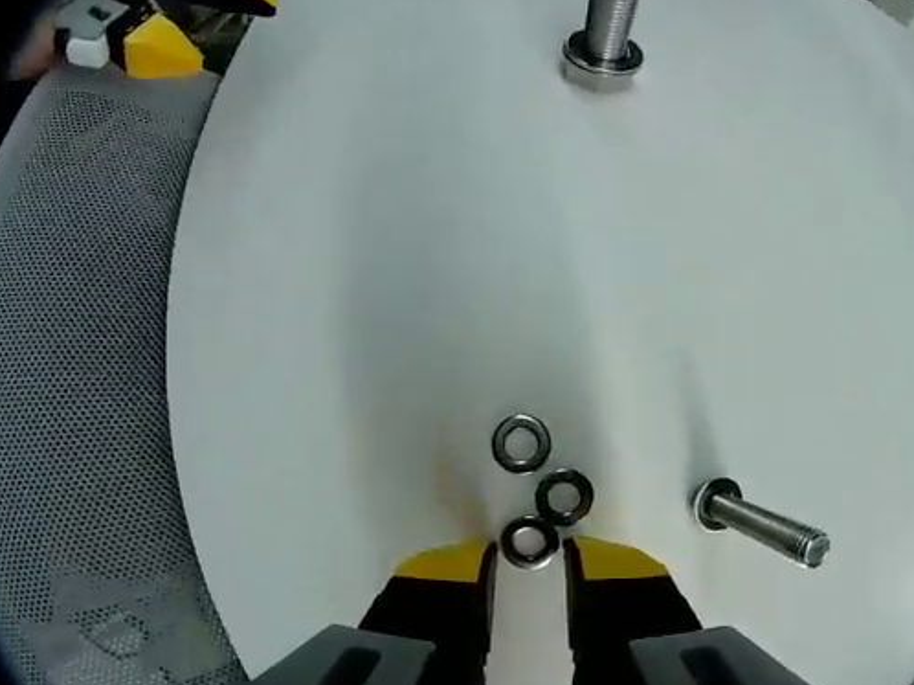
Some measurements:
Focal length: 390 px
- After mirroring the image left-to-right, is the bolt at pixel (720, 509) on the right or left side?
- left
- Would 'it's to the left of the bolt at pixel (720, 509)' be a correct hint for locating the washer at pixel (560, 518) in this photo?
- yes
